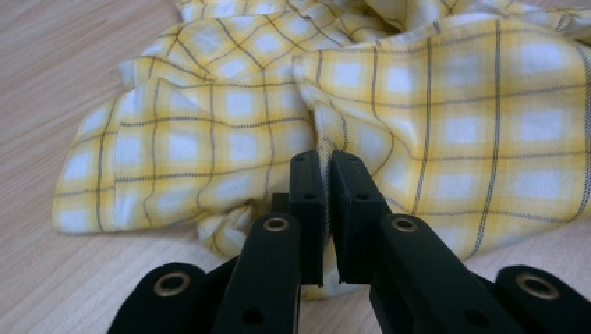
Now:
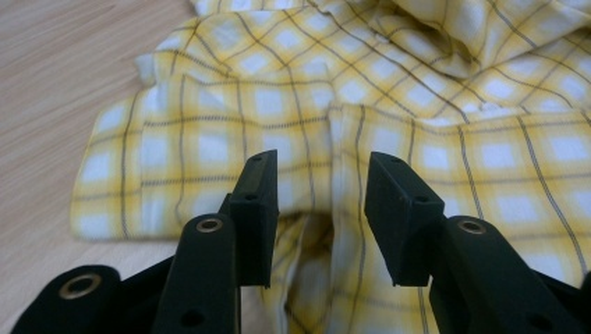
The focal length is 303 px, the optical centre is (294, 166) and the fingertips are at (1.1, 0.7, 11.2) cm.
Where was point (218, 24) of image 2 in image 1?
[199, 30]
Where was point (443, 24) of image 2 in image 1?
[404, 23]
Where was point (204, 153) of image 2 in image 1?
[174, 152]
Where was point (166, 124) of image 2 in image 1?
[141, 125]
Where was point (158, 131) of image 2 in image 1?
[132, 131]
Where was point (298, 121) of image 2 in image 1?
[266, 121]
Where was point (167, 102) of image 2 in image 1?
[143, 104]
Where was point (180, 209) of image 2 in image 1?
[147, 203]
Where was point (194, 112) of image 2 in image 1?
[166, 112]
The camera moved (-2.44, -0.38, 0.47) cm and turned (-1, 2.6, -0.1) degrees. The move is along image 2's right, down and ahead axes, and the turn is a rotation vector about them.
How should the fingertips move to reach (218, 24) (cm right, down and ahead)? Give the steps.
Match in image 1: (199, 30)
Lens distortion: small
With the camera's turn undone = (199, 30) rotated by (1, -2.6, 0.1) degrees = (183, 21)
Disparity in x = 183 − 218 = -35 px
Pixels from centre = 183 − 294 = -111 px
Depth = (focal length × move right − pixels from centre × move ahead) / disparity = (303 × (-2.44) − (-111) × 0.47) / (-35) = (-739.32 − (-52.17)) / (-35) = -687.15 / (-35) = 19.6 cm
Right of the camera = (x − centre x) × depth / focal length = (218 − 294) × 19.6 / 303 = -4.9 cm
Down from the camera = (y − centre y) × depth / focal length = (24 − 166) × 19.6 / 303 = -9.2 cm
From the fingertips = (right, down, depth) − fingertips = (-4.9, -9.2, 19.6) − (1.1, 0.7, 11.2) = (-6.0, -9.9, 8.4) cm
Is that point where the fingertips would close? no
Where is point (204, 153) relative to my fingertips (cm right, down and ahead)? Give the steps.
Match in image 1: (174, 152)
Lens distortion: small
With the camera's turn undone = (174, 152) rotated by (1, -2.6, 0.1) degrees = (158, 146)
Disparity in x = 158 − 204 = -46 px
Pixels from centre = 158 − 294 = -136 px
Depth = (focal length × move right − pixels from centre × move ahead) / disparity = (303 × (-2.44) − (-136) × 0.47) / (-46) = (-739.32 − (-63.92)) / (-46) = -675.4 / (-46) = 14.7 cm
Right of the camera = (x − centre x) × depth / focal length = (204 − 294) × 14.7 / 303 = -4.4 cm
Down from the camera = (y − centre y) × depth / focal length = (153 − 166) × 14.7 / 303 = -0.6 cm
From the fingertips = (right, down, depth) − fingertips = (-4.4, -0.6, 14.7) − (1.1, 0.7, 11.2) = (-5.5, -1.3, 3.5) cm
Is that point where the fingertips would close? no
